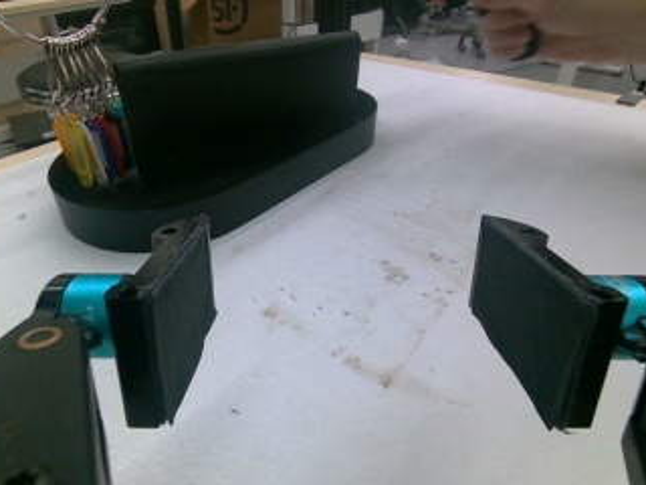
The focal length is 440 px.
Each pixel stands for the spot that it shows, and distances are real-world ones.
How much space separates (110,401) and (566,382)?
17.9 cm

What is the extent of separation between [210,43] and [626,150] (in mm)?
2504

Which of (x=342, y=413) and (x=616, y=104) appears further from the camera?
(x=616, y=104)

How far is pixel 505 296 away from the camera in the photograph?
0.10 metres

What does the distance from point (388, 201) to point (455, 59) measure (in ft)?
10.59

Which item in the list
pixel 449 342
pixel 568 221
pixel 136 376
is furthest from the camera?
pixel 568 221

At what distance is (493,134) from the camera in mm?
426

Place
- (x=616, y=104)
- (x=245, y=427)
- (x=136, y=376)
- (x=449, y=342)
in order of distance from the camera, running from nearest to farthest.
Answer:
(x=136, y=376) → (x=245, y=427) → (x=449, y=342) → (x=616, y=104)

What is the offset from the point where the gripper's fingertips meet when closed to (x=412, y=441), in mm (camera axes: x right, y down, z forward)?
(30, 71, 59)

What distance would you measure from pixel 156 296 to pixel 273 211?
0.24m

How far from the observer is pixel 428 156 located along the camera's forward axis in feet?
1.26

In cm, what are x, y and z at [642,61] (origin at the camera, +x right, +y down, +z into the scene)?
(24.9, -14.1, 35.0)

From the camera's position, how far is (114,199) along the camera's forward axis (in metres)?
0.32

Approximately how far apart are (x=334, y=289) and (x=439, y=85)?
407mm

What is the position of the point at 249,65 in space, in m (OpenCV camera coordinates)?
(-0.053, -0.126, 0.309)

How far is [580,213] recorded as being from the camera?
12.33 inches

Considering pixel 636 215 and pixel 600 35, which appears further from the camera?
pixel 600 35

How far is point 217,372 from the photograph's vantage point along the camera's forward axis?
0.20 meters

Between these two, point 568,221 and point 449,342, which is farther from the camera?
point 568,221

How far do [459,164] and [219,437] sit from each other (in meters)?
0.29

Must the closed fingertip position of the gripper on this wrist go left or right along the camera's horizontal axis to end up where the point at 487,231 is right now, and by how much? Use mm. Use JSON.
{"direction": "right", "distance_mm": 35}

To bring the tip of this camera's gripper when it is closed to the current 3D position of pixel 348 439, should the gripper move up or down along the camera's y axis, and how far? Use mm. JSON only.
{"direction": "down", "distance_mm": 71}

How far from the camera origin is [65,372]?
0.06m

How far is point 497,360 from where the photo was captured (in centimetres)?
20.6

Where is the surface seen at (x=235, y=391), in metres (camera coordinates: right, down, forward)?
(-0.039, 0.065, 0.191)

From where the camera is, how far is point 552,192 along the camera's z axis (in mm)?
336

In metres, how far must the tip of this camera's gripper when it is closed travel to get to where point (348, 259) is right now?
0.15
